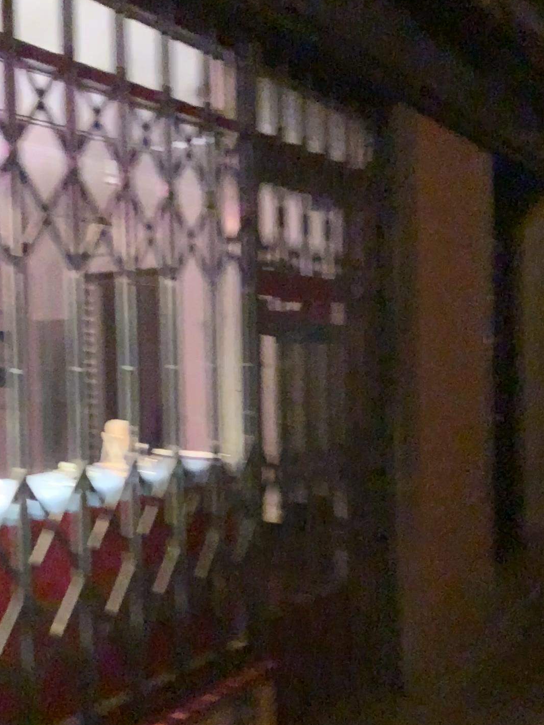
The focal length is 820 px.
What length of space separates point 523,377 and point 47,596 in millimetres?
3370

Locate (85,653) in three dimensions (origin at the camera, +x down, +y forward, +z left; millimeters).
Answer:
(664, 1853, 424)

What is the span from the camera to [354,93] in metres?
2.88

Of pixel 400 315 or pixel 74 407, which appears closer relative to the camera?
pixel 400 315

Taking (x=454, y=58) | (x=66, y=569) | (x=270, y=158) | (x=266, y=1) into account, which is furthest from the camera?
(x=454, y=58)

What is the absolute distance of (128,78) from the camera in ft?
7.04

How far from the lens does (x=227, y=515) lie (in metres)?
2.28

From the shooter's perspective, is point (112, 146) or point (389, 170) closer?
point (112, 146)

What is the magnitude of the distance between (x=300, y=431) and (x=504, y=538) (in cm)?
236

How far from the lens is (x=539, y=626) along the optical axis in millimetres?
3518

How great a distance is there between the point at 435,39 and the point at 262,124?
1.24 metres

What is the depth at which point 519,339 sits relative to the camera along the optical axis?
456cm

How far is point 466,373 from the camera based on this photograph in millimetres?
3755

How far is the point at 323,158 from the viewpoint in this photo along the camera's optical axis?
2.73 meters

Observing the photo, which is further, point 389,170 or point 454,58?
point 454,58

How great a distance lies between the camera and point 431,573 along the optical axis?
334 centimetres

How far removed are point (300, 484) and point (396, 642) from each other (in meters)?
0.81

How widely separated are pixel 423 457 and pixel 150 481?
152 centimetres

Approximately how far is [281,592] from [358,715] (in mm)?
521

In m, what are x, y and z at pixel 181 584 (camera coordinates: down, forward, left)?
(0.58, 2.12, 0.23)

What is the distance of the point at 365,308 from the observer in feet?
9.66

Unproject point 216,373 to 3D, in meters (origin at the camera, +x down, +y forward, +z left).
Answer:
(0.03, 2.26, 0.15)

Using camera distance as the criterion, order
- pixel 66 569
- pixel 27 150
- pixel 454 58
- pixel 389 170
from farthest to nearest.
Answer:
1. pixel 454 58
2. pixel 389 170
3. pixel 66 569
4. pixel 27 150
